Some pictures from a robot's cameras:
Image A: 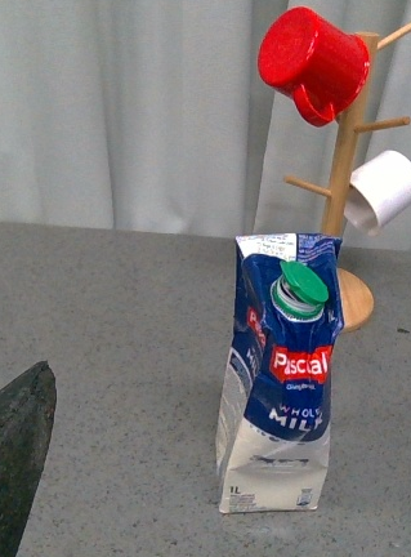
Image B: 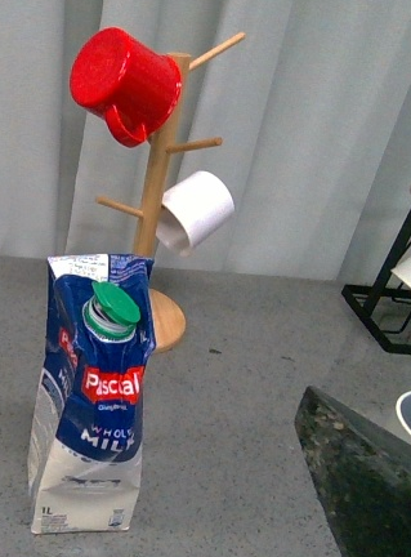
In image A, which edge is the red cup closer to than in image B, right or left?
right
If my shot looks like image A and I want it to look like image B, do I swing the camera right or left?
right
